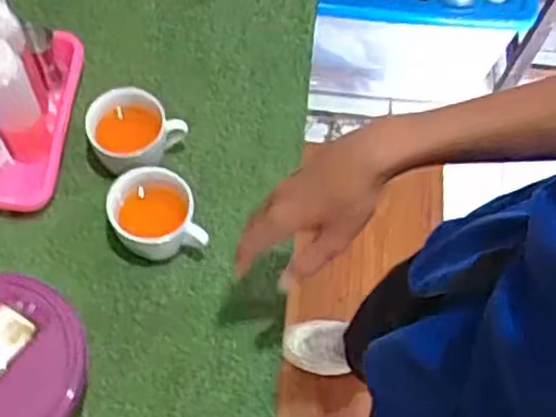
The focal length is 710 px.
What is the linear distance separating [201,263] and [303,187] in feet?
0.84

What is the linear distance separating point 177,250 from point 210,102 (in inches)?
7.44

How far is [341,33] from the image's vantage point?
1.72 metres

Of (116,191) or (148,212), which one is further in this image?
(148,212)

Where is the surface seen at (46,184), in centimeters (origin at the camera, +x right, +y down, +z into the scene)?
(-24.6, -2.6, 74.9)

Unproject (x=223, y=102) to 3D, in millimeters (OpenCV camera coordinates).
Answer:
(-63, -122, 827)

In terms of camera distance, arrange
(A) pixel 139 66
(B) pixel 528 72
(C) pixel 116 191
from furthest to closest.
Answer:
(B) pixel 528 72 → (A) pixel 139 66 → (C) pixel 116 191

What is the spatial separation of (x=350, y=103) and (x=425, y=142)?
5.120 feet

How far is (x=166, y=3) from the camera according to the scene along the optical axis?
35.12 inches

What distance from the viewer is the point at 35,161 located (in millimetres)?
757

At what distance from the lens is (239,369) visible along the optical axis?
68.7 cm

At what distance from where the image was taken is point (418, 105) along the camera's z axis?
2024mm

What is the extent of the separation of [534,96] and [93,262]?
1.474 feet

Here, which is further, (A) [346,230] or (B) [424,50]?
(B) [424,50]

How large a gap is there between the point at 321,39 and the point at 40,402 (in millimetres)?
1323

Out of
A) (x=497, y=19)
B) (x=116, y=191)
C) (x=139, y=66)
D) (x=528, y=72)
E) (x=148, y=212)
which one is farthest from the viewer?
(x=528, y=72)

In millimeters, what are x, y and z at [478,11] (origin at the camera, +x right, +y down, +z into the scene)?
(470, -462, 1723)

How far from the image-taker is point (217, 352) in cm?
69.5

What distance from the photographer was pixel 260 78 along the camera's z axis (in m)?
0.84

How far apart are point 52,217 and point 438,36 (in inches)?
49.33

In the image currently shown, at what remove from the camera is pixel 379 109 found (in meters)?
2.03

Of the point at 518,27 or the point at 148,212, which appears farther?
the point at 518,27

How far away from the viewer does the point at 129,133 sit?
2.502ft
